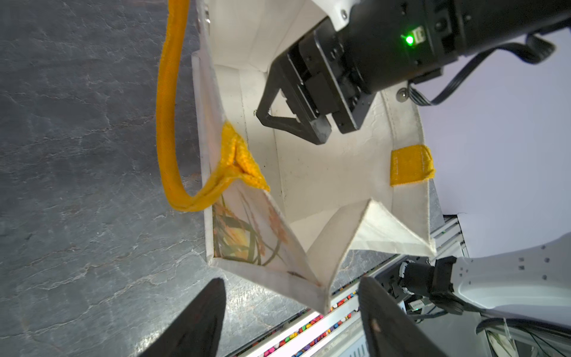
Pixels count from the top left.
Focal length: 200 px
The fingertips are 239 mm off the tabletop.
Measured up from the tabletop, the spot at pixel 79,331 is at 0 mm.
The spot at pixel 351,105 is 239 mm above the tabletop.
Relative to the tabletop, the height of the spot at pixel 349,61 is 250 mm.
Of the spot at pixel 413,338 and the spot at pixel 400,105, the spot at pixel 400,105 is lower.
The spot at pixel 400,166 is 204 mm above the tabletop.
